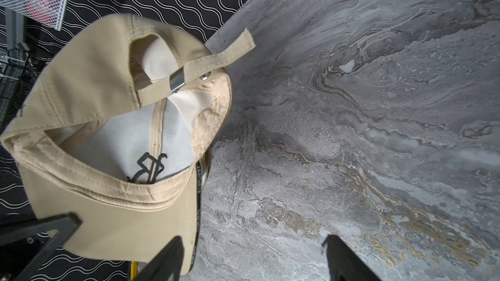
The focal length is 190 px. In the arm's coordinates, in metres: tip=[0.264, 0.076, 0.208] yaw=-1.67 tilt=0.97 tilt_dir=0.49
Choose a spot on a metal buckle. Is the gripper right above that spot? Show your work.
Metal buckle: at (178, 82)
Going straight down, the gripper lands at: (354, 219)
Error right in the picture ≈ -0.082 m
Error up in the picture ≈ 0.117 m
Picture right, in the arm's axes = (cos(yaw), sin(yaw)) = (cos(-1.67), sin(-1.67)) = (-0.099, -0.995)
Picture up, in the arm's axes = (-sin(yaw), cos(yaw)) = (0.995, -0.099)
Move = error right × picture right + error up × picture up = -0.082 × (-0.099, -0.995) + 0.117 × (0.995, -0.099) = (0.125, 0.070) m
Goal = tip + move = (0.264, 0.076) + (0.125, 0.070) = (0.389, 0.146) m
Distance to move = √(0.125² + 0.070²) = 0.143 m
Lined up (within 0.02 m)? 0.143 ≥ 0.02, so no
